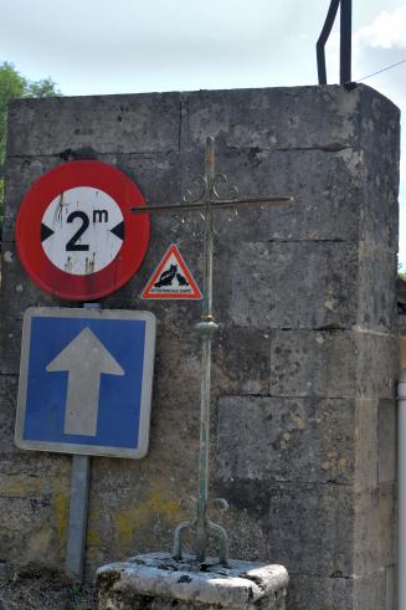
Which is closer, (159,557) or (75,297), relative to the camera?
(159,557)

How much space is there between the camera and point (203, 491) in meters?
4.03

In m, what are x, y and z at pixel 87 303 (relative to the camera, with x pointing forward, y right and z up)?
(5.33, -0.66, 0.01)

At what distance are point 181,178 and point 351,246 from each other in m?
1.04

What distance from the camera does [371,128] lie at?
5139 millimetres

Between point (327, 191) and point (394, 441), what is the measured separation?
151 centimetres

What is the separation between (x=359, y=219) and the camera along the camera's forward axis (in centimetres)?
501

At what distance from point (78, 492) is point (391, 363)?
1.94 meters

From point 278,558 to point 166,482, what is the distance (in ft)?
2.42

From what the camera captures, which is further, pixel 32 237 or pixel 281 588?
pixel 32 237

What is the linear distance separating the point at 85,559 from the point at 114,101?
8.63 feet

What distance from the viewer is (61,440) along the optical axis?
526 cm

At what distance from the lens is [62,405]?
17.3 ft

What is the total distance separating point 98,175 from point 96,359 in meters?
1.05

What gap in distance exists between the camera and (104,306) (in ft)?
17.6

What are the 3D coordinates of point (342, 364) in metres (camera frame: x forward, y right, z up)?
(4.94, 0.74, -0.32)

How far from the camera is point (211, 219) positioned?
4.06 meters

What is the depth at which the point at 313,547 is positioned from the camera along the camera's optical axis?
4.88 metres

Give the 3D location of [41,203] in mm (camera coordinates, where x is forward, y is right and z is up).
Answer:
(5445, -937, 591)

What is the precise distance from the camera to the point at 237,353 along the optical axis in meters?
5.10

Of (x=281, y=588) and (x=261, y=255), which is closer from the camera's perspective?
(x=281, y=588)
